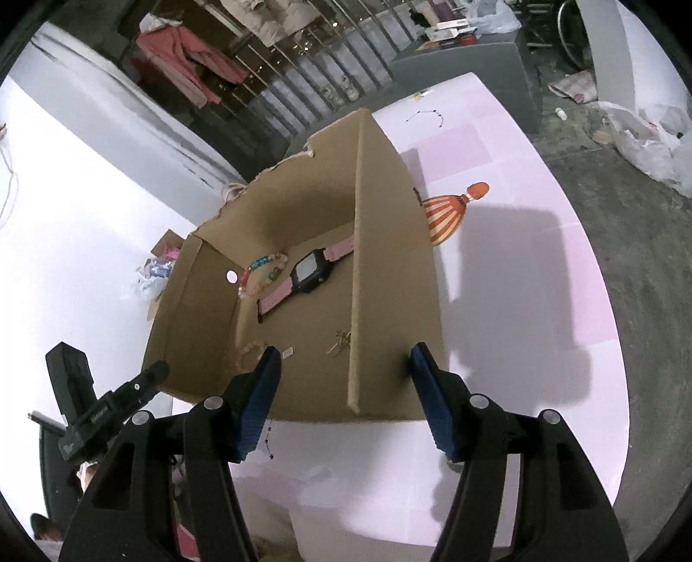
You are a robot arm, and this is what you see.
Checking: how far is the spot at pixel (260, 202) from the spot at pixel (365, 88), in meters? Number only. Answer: 2.079
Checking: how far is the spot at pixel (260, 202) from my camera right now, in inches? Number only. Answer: 11.9
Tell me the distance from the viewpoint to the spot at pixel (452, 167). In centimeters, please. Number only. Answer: 25.3
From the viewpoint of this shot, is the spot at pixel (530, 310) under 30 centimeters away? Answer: Yes
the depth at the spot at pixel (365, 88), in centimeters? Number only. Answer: 171.8
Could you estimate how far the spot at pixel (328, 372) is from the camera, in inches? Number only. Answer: 9.3
